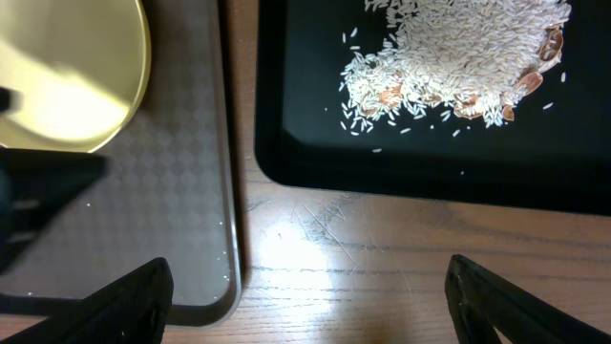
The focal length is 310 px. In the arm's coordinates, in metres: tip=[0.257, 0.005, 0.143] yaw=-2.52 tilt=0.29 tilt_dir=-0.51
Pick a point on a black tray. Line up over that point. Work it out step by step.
Black tray: at (531, 163)
Spot straight below the gripper: (326, 192)
Offset right in the picture ≈ 0.146 m
Offset up in the picture ≈ 0.021 m
Picture right, in the arm's axes = (cos(yaw), sin(yaw)) = (cos(-2.52), sin(-2.52)) = (-0.813, -0.582)
Picture up, in the arm's axes = (-sin(yaw), cos(yaw)) = (0.582, -0.813)
Move = offset right × picture right + offset up × picture up = 0.146 × (-0.813, -0.582) + 0.021 × (0.582, -0.813) = (-0.106, -0.102) m
Target = tip + move = (0.257, 0.005) + (-0.106, -0.102) = (0.151, -0.097) m
Distance to move = √((-0.106)² + (-0.102)²) = 0.147 m
Lined up before the move (within 0.02 m)? 0.147 ≥ 0.02, so no
